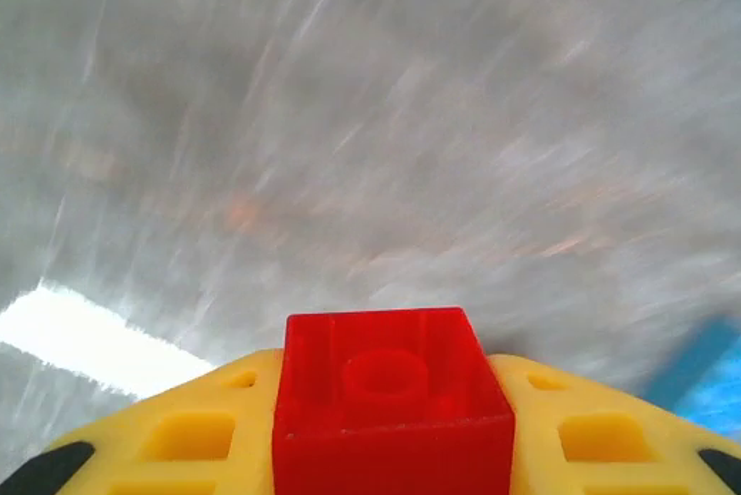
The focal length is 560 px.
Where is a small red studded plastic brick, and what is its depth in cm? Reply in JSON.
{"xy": [388, 405], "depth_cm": 6.2}
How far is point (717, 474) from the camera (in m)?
0.06
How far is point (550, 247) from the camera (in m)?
0.21
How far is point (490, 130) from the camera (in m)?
0.19
